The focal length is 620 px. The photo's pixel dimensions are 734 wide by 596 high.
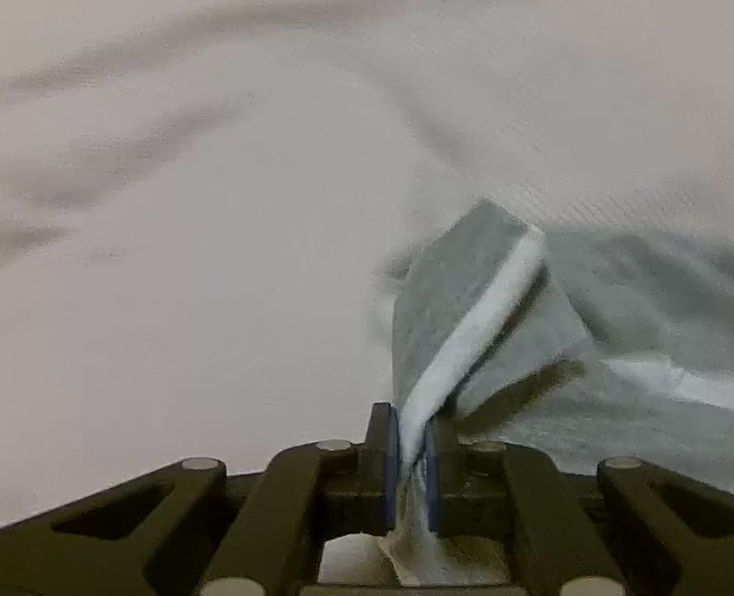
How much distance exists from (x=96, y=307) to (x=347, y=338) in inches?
3.58

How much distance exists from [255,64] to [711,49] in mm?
201

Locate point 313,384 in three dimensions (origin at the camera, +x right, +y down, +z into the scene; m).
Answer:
(-0.016, 0.026, 0.186)

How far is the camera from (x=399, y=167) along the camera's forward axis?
0.217 metres

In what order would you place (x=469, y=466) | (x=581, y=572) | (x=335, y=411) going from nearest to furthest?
(x=581, y=572) → (x=469, y=466) → (x=335, y=411)

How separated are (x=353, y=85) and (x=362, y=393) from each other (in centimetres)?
12.5

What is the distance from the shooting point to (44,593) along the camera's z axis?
59 mm

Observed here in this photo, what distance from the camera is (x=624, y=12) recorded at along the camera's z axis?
240 mm

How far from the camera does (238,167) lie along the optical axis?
22.4 cm

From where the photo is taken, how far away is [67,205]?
0.225m

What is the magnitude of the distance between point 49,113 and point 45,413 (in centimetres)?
14.1

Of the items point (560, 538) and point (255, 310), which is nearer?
point (560, 538)

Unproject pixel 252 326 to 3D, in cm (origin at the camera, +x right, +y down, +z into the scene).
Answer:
(-3.7, 0.9, 19.6)

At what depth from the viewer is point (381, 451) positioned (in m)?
0.111

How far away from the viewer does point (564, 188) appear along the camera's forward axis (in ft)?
0.675

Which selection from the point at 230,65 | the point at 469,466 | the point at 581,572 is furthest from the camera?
the point at 230,65

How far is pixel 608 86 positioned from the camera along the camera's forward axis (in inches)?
8.77

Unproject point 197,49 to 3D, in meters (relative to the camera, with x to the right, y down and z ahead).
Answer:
(-0.078, -0.110, 0.254)

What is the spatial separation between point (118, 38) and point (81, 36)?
0.024 metres

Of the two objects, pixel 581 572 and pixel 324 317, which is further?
pixel 324 317

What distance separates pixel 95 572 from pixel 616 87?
236mm

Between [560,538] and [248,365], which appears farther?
[248,365]

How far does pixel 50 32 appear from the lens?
0.274m
